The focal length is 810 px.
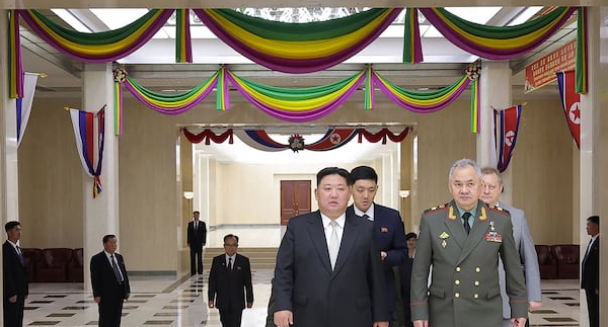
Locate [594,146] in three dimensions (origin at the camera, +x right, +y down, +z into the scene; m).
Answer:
(2.74, -0.16, 7.59)

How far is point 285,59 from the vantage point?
8241 millimetres

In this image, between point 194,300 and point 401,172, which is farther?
point 401,172

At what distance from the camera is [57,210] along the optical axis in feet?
63.6

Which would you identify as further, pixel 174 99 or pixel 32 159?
pixel 32 159

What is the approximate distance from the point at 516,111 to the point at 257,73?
5337 mm

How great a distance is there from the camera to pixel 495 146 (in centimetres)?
1361

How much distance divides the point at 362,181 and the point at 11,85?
4.91 metres

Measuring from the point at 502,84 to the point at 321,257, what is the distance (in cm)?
1035

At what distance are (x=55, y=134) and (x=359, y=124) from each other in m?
7.22

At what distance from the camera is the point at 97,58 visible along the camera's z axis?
8.70 m

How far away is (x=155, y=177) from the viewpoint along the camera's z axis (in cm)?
1903

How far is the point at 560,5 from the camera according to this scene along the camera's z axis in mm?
7197

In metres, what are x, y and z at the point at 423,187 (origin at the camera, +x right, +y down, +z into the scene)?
(2.87, 0.59, 19.55)

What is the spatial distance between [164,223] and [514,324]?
49.2ft

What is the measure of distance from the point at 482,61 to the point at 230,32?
7286 millimetres

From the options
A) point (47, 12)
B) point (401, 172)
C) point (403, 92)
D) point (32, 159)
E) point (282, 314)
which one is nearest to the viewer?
point (282, 314)

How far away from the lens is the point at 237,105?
752 inches

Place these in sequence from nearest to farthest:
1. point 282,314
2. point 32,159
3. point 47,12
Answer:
point 282,314 → point 47,12 → point 32,159

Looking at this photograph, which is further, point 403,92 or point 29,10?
point 403,92

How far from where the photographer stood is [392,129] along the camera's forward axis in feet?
67.5

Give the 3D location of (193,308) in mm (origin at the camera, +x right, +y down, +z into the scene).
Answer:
(-1827, 2387, 13517)

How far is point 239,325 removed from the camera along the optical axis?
8.76m
